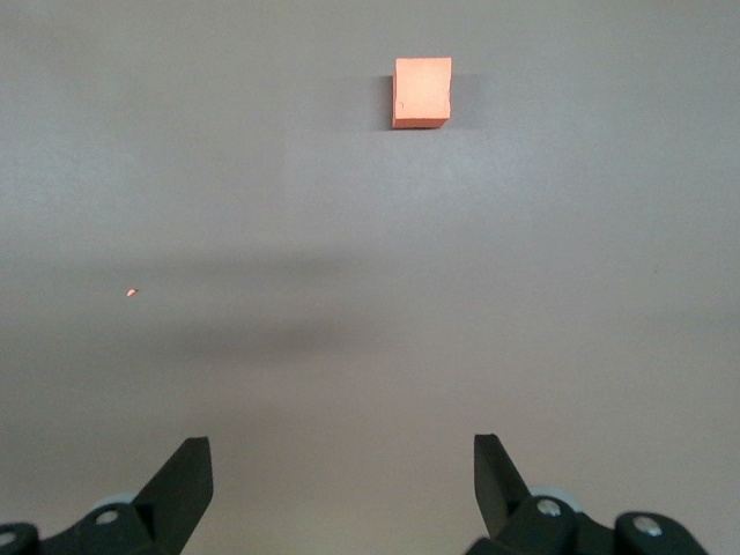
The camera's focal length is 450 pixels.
Q1. sideways move needed to align with the orange block? Answer in a sentence.
A1. The lateral move that lines the hand up with the orange block is 6.9 centimetres right.

Q2. Find the depth of the orange block. Tell me briefly.
A2. The orange block sits 49.4 centimetres from the camera.

Q3. For the orange block, give the up-or-down offset from the gripper's boresight in the wrist image. Answer in a sentence.
A3. According to the wrist camera, the orange block sits relative to the claw's center line at 24.0 centimetres up.

